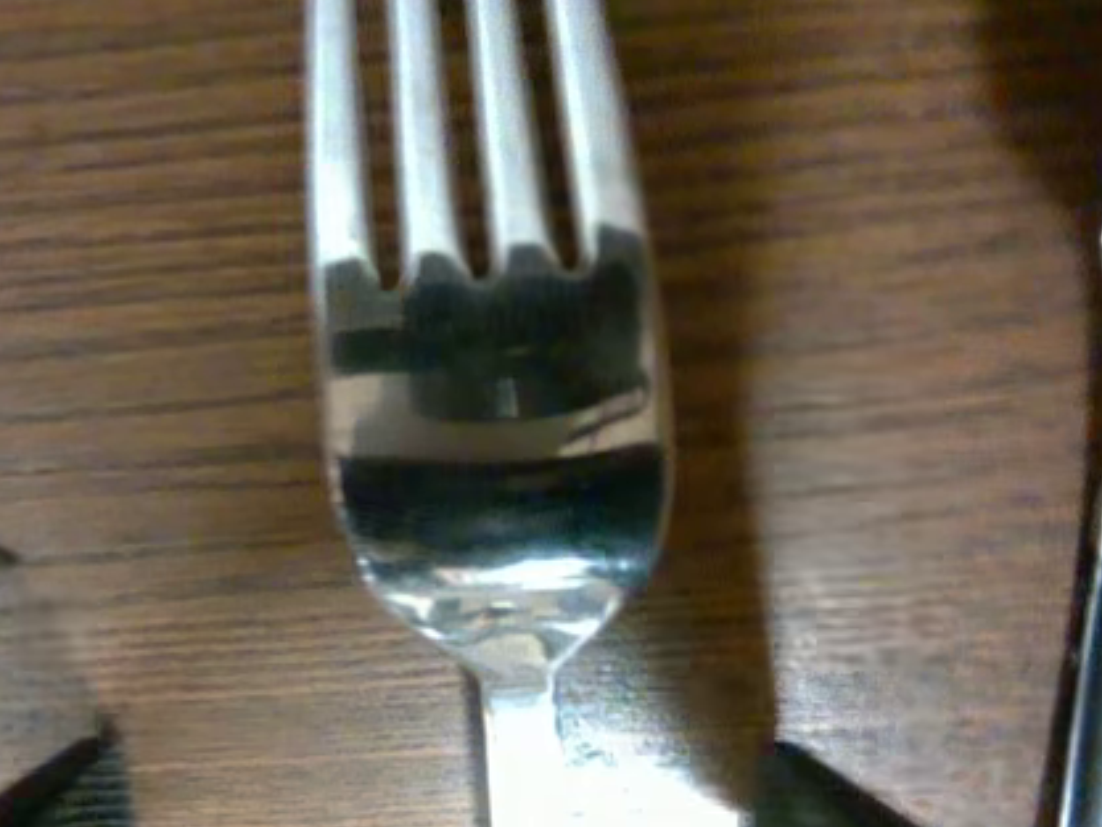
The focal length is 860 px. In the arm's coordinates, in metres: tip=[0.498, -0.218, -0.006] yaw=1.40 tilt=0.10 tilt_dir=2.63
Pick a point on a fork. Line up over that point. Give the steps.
Fork: at (492, 373)
Going straight down, the gripper lands at: (425, 765)
Error right in the image: about 0.005 m
Error up in the image: about 0.050 m
Image right, in the arm's axes = (cos(yaw), sin(yaw)) = (cos(1.40), sin(1.40)) = (0.170, 0.985)
Image up, in the arm's axes = (-sin(yaw), cos(yaw)) = (-0.985, 0.170)
Move = error right * image right + error up * image up = 0.005 * (0.170, 0.985) + 0.050 * (-0.985, 0.170) = (-0.048, 0.013) m
New position = tip + move = (0.498, -0.218) + (-0.048, 0.013) = (0.450, -0.205) m
Length of the move = sqrt((-0.048)^2 + 0.013^2) = 0.050 m
Lined up to begin with (within 0.02 m)? 0.050 >= 0.02, so no
